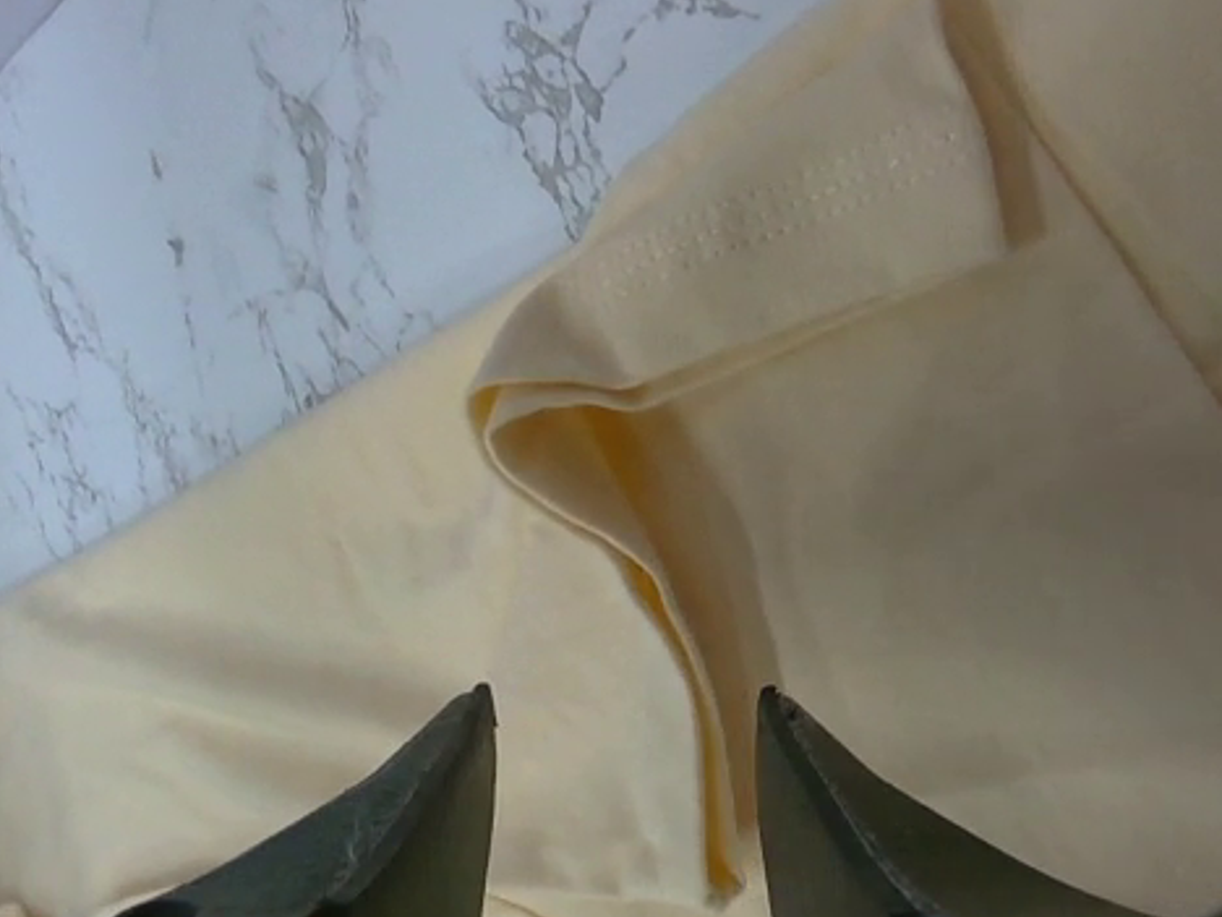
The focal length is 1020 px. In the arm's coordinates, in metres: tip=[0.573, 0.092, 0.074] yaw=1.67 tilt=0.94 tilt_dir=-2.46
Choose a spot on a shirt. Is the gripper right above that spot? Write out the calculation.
Shirt: at (669, 604)
Where the gripper would land: (801, 656)
Offset right in the image ≈ -0.019 m
Offset up in the image ≈ 0.011 m
Image right, in the arm's axes = (cos(yaw), sin(yaw)) = (cos(1.67), sin(1.67)) = (-0.099, 0.995)
Image up, in the arm's axes = (-sin(yaw), cos(yaw)) = (-0.995, -0.099)
Move = offset right × image right + offset up × image up = -0.019 × (-0.099, 0.995) + 0.011 × (-0.995, -0.099) = (-0.009, -0.020) m
Goal = tip + move = (0.573, 0.092) + (-0.009, -0.020) = (0.564, 0.072) m
Length of the move = √((-0.009)² + (-0.020)²) = 0.022 m
Lined up (within 0.02 m)? 0.022 ≥ 0.02, so no
